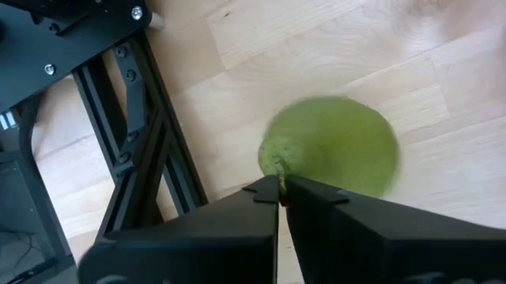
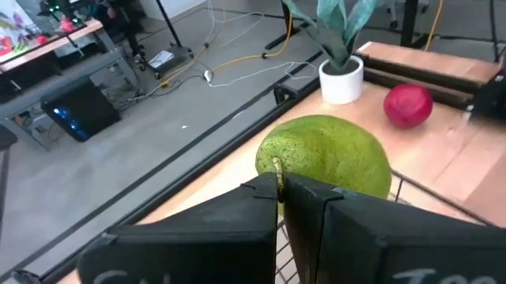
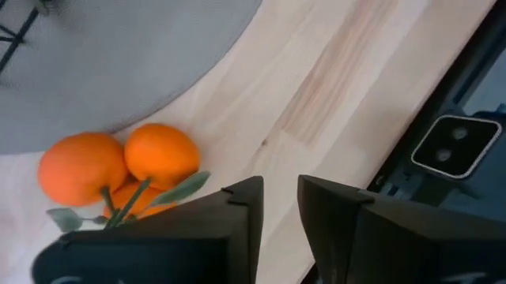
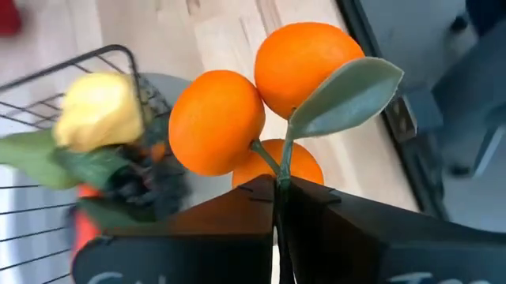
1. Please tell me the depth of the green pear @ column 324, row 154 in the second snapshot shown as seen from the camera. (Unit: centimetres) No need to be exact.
13
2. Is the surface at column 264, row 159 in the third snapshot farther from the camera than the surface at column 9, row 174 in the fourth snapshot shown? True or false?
False
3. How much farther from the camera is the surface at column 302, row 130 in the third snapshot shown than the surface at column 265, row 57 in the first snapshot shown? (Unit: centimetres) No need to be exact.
4
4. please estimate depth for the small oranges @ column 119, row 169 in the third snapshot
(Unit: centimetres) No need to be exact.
15
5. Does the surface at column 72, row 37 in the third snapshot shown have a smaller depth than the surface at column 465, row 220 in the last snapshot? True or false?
True
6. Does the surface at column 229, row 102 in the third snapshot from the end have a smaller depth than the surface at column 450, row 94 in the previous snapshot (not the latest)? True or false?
False
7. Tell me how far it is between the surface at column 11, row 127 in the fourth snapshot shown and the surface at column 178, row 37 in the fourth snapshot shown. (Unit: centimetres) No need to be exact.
29
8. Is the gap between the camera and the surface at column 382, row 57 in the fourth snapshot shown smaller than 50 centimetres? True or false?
True
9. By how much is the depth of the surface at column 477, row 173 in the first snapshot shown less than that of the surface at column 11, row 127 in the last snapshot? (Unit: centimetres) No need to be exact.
25
